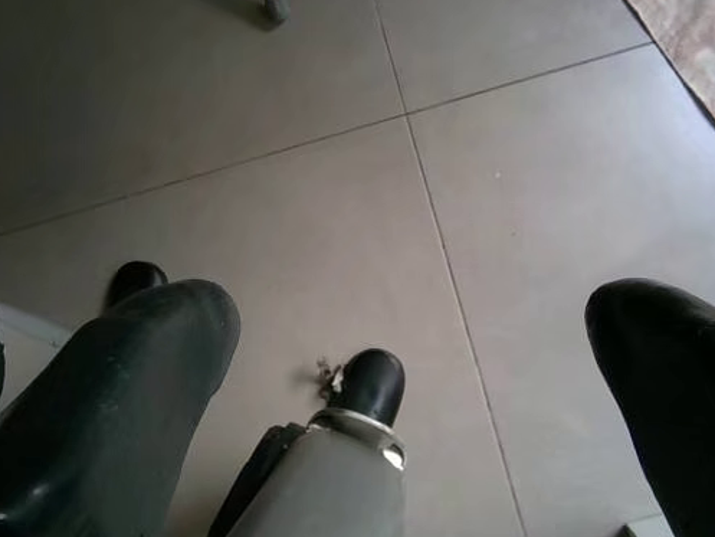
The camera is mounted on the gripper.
**In three-dimensional space, how far apart are pixel column 596, row 235 and pixel column 104, row 349 (cm)? Reply in plain English.**
The Euclidean distance from pixel column 596, row 235 to pixel column 104, row 349 measures 65.0 centimetres.

**Give the depth of pixel column 543, row 285 relative to the camera. Report lengths in cm. Reply in plain English.**
Pixel column 543, row 285 sits 64.9 centimetres from the camera.

**Is pixel column 150, row 311 located more distant from the camera compared to pixel column 443, row 267?**
no

**need distance pixel column 468, row 278 to pixel column 150, row 311
Report lengths in cm. Reply in plain English.**
The distance of pixel column 468, row 278 from pixel column 150, row 311 is about 60.1 centimetres.

**Is pixel column 596, row 235 less than 100 centimetres away from where the picture was taken?**
yes

**From this vantage point, how far off is pixel column 468, row 278 (cm)? Reply in plain English.**
The photo places pixel column 468, row 278 at a depth of 65.9 centimetres.

